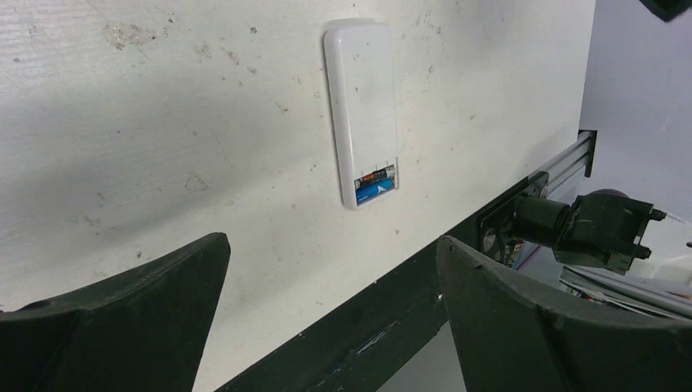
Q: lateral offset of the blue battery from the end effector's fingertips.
right by 22 millimetres
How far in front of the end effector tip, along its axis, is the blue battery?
about 101 millimetres
